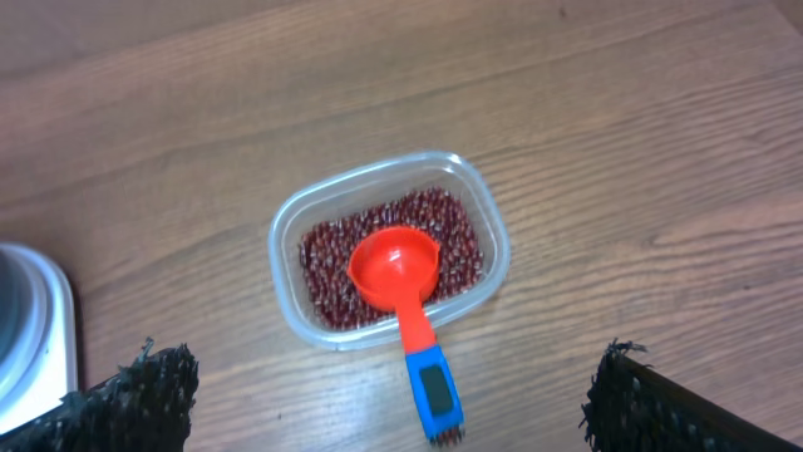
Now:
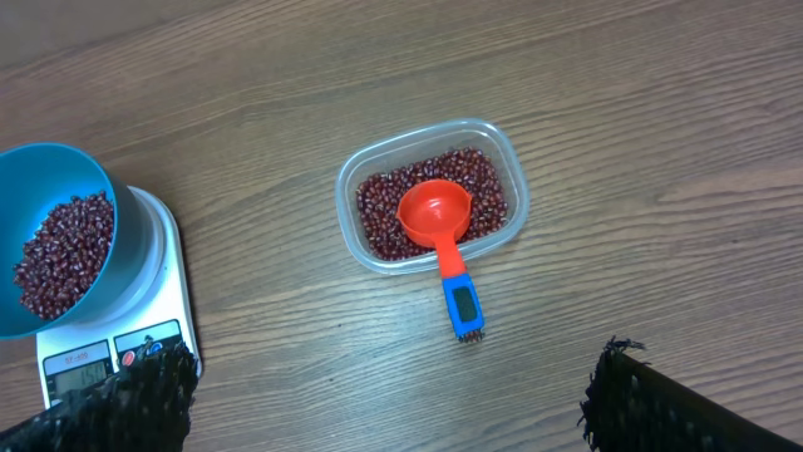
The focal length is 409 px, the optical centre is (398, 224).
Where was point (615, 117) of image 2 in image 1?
[595, 151]
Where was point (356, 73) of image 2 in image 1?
[304, 109]
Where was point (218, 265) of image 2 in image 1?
[125, 343]
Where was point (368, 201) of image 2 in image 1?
[313, 256]
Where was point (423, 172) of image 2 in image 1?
[380, 219]
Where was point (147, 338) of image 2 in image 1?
out of view
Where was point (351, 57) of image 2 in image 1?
[298, 92]
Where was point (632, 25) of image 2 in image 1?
[603, 57]
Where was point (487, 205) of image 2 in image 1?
[459, 255]
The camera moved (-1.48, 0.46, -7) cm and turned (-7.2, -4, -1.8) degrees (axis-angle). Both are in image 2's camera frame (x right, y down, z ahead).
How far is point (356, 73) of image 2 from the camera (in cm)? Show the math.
In image 1: (304, 109)
Lens distortion: small
Without the rotation = (304, 109) rotated by (7.2, 4, 1.8) degrees = (335, 51)
Shift in y = 51 - 73 = -22 px
Pixels from centre = 51 - 224 = -173 px
Depth = (focal length * move down - pixels from centre * move ahead) / shift = (409 * 0.46 - (-173) * (-7)) / (-22) = (188.14 - 1211) / (-22) = -1022.86 / (-22) = 46.5 cm
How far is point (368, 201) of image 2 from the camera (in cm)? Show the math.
In image 1: (313, 256)
Lens distortion: small
Without the rotation = (313, 256) rotated by (7.2, 4, 1.8) degrees = (342, 202)
Shift in x = 342 - 368 = -26 px
Pixels from centre = 342 - 398 = -56 px
Depth = (focal length * move right - pixels from centre * move ahead) / shift = (409 * (-1.48) - (-56) * (-7)) / (-26) = (-605.32 - 392) / (-26) = -997.32 / (-26) = 38.4 cm
